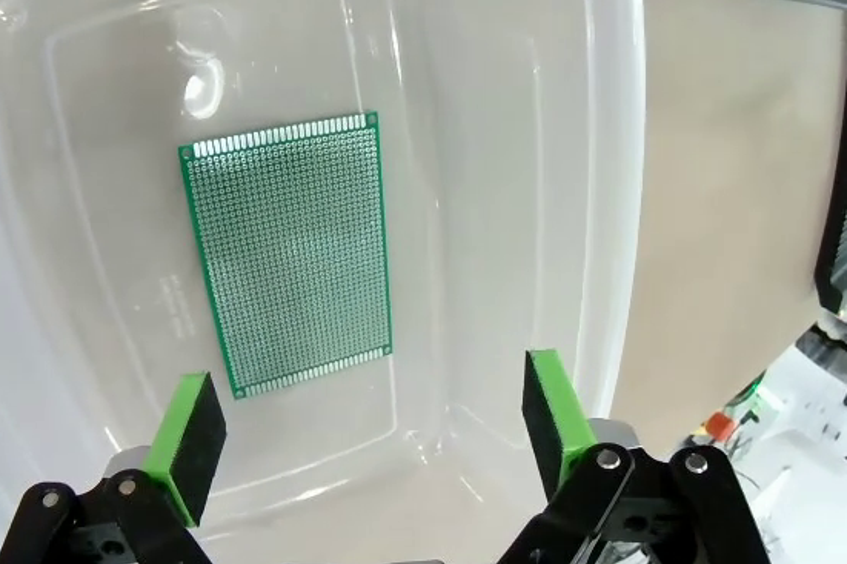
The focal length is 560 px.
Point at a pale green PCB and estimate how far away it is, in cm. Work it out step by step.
Location: (288, 215)
Opposite edges: (205, 272), (384, 238)
Span in the image = sqrt((384 - 205)^2 + (272 - 238)^2) = 182 px
Real span: about 7.9 cm
Depth = focal length * real span / span in the image = 560 * 7.9 / 182 = 24.3 cm
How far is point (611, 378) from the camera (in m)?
0.183
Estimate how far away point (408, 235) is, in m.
0.251
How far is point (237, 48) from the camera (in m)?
0.195
